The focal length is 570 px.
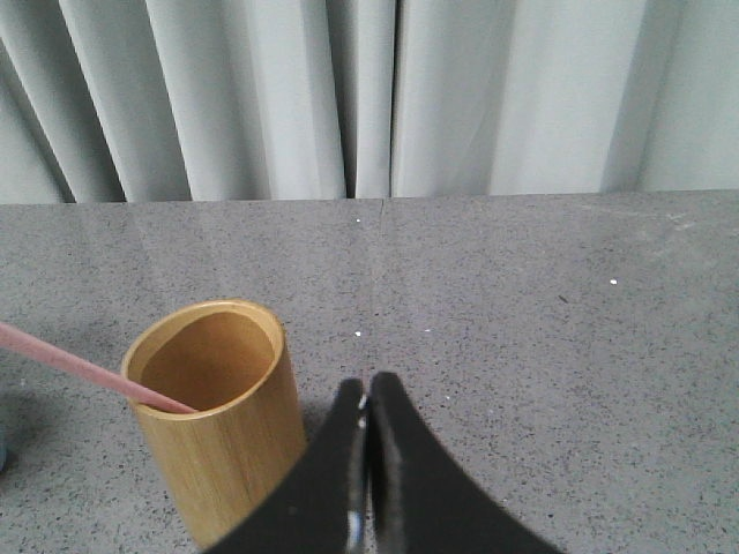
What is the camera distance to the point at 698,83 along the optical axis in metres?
0.598

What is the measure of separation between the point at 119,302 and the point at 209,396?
0.795 feet

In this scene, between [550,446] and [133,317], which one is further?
[133,317]

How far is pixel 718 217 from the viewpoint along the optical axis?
1.909 ft

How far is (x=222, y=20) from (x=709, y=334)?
21.30 inches

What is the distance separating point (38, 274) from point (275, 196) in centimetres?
26.7

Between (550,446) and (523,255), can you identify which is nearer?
(550,446)

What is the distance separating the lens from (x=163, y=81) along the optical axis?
0.648m

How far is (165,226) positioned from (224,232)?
0.235ft

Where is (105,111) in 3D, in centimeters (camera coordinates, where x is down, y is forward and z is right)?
(-16.9, 63.7, -28.9)

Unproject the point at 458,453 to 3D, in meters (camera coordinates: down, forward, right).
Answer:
(0.125, 0.376, 0.061)

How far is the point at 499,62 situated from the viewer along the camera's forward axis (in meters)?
0.607

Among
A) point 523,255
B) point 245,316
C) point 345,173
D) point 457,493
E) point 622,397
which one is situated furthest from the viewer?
point 345,173

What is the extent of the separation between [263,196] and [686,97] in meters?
0.489

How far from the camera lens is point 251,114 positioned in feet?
2.145

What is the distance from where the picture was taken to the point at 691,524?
0.327 m

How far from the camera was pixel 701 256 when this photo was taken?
0.532 metres

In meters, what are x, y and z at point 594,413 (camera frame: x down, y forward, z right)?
(0.103, 0.395, 0.157)

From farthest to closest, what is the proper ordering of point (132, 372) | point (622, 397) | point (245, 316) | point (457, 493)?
point (622, 397) → point (245, 316) → point (132, 372) → point (457, 493)

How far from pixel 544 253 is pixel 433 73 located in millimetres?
212

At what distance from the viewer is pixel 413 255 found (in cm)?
56.3

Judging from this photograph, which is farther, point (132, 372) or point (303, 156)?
point (303, 156)

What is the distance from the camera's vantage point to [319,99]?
0.600m
